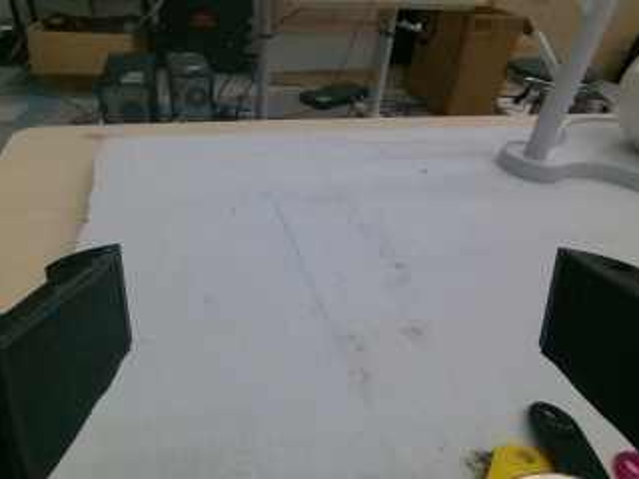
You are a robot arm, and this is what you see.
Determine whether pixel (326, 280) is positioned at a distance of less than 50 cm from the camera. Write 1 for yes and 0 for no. 1
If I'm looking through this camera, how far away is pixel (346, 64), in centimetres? 200.4 cm
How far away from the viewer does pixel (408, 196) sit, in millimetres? 354 mm
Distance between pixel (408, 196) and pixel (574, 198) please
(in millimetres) 149 mm
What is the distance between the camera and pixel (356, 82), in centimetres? 254.2 cm
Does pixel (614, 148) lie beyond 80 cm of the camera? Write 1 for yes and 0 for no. 0
